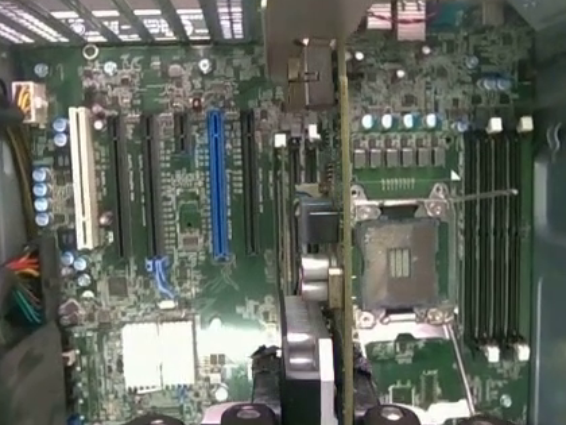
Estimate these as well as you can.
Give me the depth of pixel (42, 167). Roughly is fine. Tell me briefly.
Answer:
Looking through the camera, pixel (42, 167) is about 13 in away.
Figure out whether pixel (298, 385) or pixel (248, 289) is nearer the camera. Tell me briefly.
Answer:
Of pixel (248, 289) and pixel (298, 385), nearest the camera position is pixel (298, 385).
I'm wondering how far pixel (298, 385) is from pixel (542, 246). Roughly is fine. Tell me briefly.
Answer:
Taking depth into account, pixel (542, 246) and pixel (298, 385) are 11 in apart.
